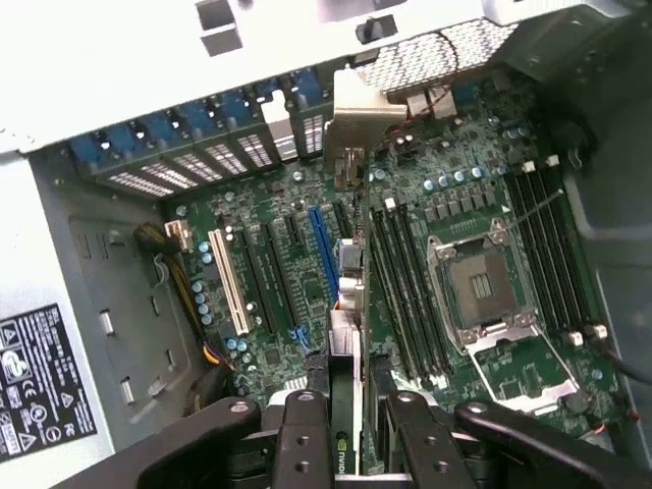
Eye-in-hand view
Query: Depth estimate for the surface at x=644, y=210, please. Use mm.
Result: 266 mm
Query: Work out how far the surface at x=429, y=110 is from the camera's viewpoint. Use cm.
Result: 30.5 cm
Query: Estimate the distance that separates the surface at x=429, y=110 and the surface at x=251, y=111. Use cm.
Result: 14.8 cm
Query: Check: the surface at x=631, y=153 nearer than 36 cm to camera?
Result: Yes
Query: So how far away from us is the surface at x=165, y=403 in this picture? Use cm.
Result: 24.9 cm
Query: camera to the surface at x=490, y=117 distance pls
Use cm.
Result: 33.3 cm
